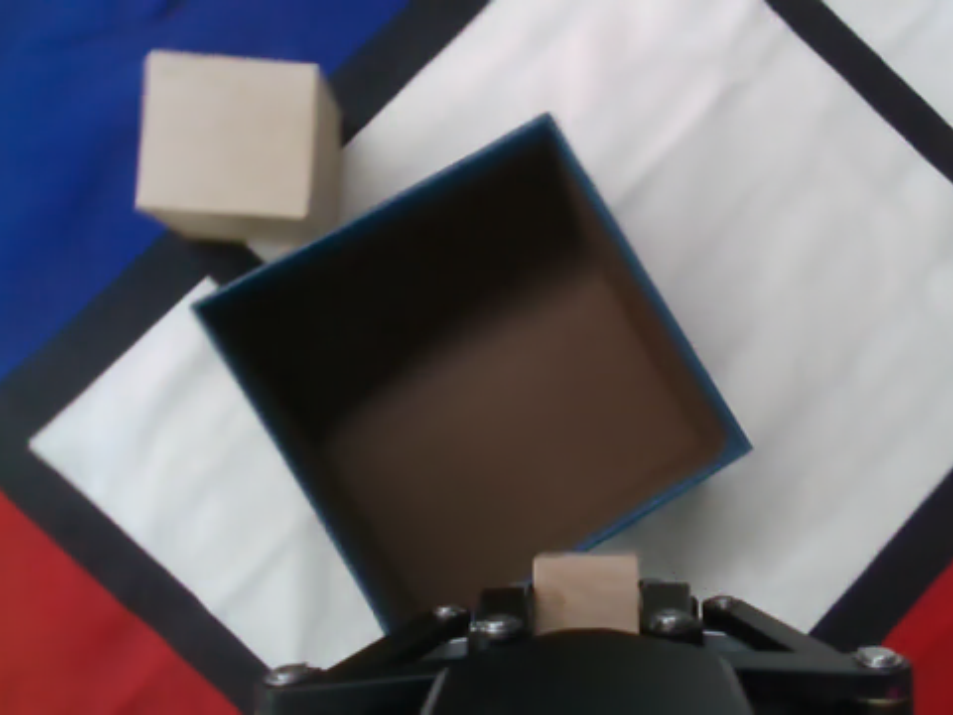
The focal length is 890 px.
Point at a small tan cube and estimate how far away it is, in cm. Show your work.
Location: (586, 592)
Edges: (535, 594), (640, 594)
Size in pixels = 640 - 535 = 105 px
Actual size ≈ 1.7 cm
Distance = focal length × actual size / size in pixels = 890 × 1.7 / 105 = 14.4 cm
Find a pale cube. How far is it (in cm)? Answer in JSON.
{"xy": [235, 138], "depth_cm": 33.0}
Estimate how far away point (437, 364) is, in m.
0.389
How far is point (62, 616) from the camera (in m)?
0.362
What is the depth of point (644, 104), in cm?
41.0
